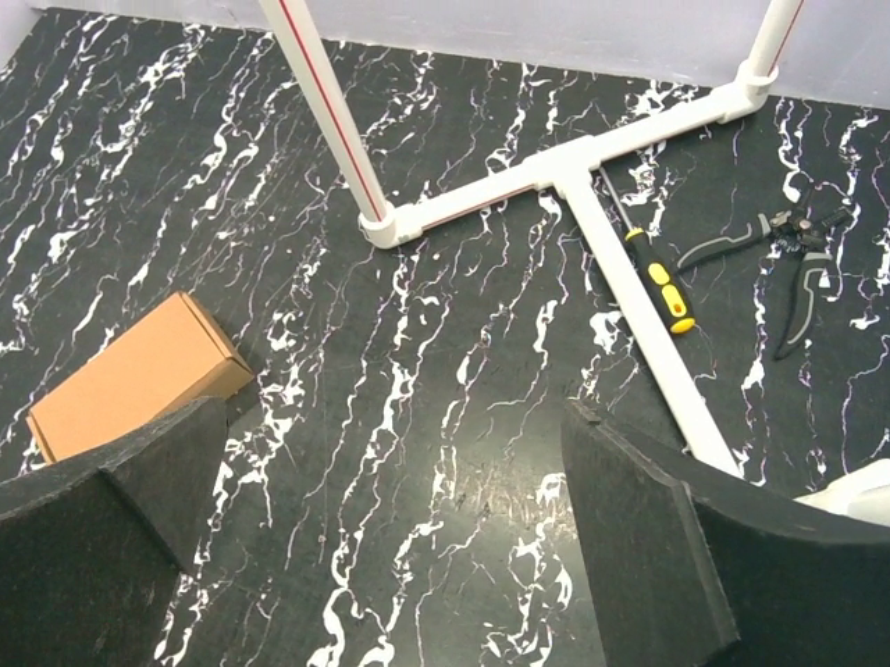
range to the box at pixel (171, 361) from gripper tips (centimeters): 44.7
